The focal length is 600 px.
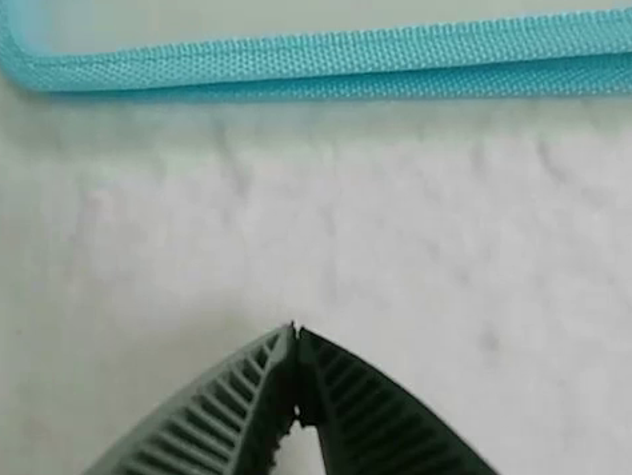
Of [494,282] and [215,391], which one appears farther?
[494,282]

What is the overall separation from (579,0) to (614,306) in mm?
81

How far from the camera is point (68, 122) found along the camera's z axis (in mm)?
180

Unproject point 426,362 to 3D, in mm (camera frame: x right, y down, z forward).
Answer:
(27, 30, 145)

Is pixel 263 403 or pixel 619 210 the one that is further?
pixel 619 210

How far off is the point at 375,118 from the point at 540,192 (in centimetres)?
4.7

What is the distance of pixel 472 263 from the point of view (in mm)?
149

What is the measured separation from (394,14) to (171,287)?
9.8 cm

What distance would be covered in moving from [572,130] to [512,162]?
17 millimetres

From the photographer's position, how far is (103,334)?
0.532 ft

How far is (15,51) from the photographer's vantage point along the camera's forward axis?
0.586ft

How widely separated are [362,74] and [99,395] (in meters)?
0.110

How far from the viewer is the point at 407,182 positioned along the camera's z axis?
15.7 centimetres

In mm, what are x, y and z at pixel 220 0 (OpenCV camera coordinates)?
(-29, -71, 180)

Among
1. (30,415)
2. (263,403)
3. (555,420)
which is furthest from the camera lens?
(30,415)

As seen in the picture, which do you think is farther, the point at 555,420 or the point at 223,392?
the point at 555,420

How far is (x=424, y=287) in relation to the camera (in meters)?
0.150

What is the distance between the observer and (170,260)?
16.4cm

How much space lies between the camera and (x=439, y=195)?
154 millimetres

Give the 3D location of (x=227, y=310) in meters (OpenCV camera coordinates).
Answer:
(-0.023, 0.019, 0.158)

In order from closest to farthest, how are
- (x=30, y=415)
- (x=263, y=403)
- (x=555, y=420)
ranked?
1. (x=263, y=403)
2. (x=555, y=420)
3. (x=30, y=415)

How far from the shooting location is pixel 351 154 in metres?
0.161

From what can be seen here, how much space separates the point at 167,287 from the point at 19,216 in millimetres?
51
